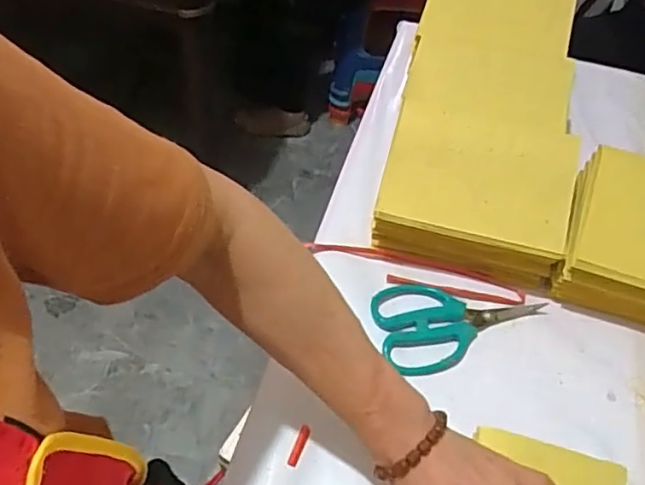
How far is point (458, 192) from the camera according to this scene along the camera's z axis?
52.9cm

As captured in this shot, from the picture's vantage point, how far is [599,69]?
0.782 m

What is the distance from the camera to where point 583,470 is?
42.6cm

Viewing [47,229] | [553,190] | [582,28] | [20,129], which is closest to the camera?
[20,129]

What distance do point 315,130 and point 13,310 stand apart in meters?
1.803

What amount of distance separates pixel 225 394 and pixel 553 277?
1.072 metres

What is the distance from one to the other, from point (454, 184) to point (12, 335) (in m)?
0.399

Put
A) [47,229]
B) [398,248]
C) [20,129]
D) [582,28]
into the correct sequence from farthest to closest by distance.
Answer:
[582,28]
[398,248]
[47,229]
[20,129]

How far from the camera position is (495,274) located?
555mm

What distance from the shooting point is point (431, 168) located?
1.756ft

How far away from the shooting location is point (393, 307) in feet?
1.753

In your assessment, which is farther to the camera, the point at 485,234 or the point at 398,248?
the point at 398,248

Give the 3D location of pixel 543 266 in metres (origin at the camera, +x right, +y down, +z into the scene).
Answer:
(0.198, 0.022, 0.536)

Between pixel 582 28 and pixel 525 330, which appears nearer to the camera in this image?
pixel 525 330

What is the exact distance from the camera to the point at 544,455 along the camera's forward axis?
1.399 ft

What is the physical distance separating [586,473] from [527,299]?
16.7cm

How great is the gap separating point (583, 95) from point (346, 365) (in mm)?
583

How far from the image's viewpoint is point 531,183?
0.521m

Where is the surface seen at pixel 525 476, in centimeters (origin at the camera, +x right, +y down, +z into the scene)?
(13.6, 15.7, 40.1)

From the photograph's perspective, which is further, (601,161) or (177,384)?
(177,384)

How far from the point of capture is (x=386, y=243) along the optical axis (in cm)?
57.2

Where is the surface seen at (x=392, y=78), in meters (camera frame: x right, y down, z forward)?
(0.086, -0.202, 0.737)

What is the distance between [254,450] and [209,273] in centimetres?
16.7
